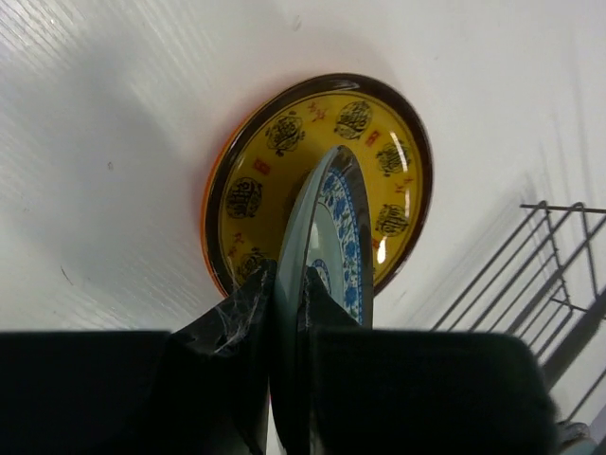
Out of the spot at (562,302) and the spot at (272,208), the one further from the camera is the spot at (562,302).
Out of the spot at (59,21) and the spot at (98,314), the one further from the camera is the spot at (98,314).
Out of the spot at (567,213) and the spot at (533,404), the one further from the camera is the spot at (567,213).
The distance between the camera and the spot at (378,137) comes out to 22.1 cm.
